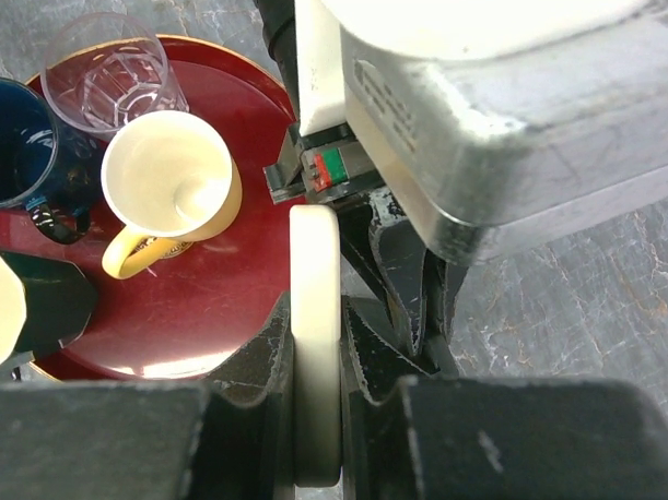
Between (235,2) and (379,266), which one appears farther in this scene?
(235,2)

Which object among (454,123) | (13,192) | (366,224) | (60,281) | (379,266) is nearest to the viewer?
(454,123)

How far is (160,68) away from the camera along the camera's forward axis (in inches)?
13.50

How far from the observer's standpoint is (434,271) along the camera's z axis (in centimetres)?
15.8

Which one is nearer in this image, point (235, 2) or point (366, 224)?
point (366, 224)

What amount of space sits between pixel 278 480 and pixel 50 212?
0.292 metres

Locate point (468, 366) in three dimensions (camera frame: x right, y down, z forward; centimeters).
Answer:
(11.8, 10.2, 37.6)

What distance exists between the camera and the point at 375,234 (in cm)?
11.2

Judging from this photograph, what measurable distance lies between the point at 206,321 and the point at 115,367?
83mm

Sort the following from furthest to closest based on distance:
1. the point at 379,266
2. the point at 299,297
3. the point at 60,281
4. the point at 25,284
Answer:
the point at 60,281
the point at 25,284
the point at 379,266
the point at 299,297

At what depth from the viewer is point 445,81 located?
4.7 cm

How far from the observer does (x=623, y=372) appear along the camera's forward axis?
0.384 m

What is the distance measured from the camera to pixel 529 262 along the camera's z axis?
385 millimetres

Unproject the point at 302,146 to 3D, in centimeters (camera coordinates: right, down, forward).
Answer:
(-0.8, -2.5, 10.4)

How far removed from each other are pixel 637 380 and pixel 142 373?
432 mm

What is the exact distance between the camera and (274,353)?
95mm

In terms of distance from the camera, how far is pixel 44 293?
265 millimetres

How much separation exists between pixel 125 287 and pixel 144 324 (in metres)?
0.036

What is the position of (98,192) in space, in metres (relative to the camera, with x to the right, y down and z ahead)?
(-0.195, -0.047, 0.348)

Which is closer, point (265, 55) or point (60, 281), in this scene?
point (60, 281)

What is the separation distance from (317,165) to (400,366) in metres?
0.049

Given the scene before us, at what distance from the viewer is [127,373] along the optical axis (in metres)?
0.350
